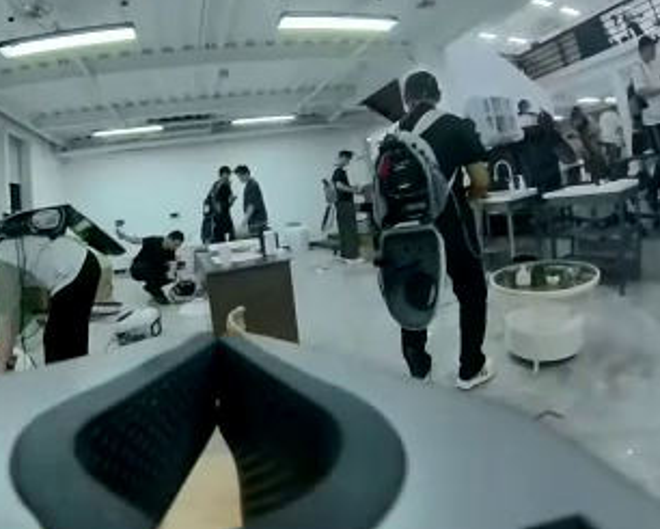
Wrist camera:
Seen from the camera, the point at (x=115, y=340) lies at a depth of 2.5 m.
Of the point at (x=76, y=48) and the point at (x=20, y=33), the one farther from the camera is the point at (x=76, y=48).
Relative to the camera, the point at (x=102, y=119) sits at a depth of 3.6 m.
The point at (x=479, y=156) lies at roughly 1.5 m from the camera.
